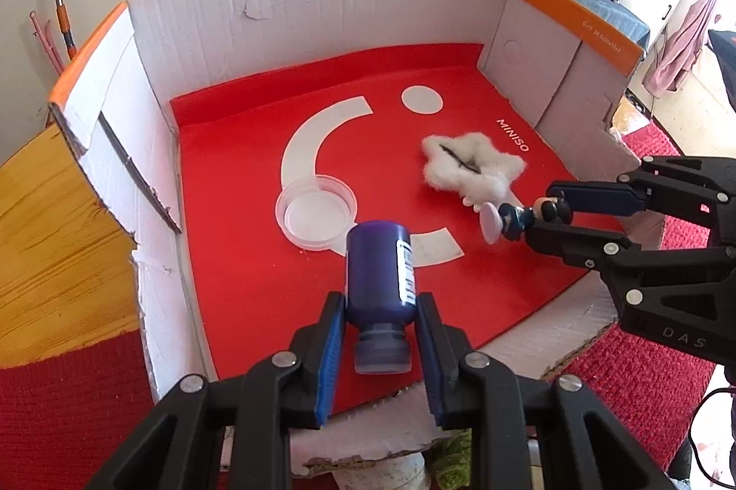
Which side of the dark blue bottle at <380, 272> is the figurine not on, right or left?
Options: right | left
left
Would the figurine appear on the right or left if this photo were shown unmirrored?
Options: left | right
right
